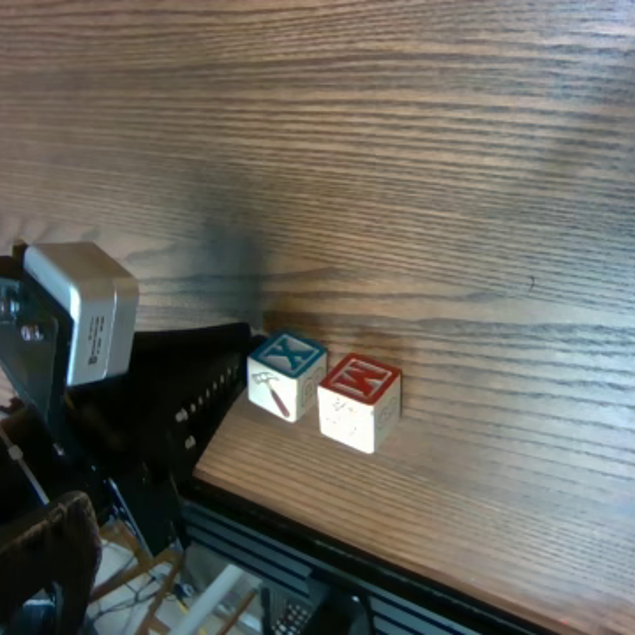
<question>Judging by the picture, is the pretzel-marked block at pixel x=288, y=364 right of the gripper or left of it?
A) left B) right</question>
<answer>A)</answer>
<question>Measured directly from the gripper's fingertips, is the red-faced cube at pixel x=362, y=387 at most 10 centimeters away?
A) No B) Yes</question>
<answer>A)</answer>
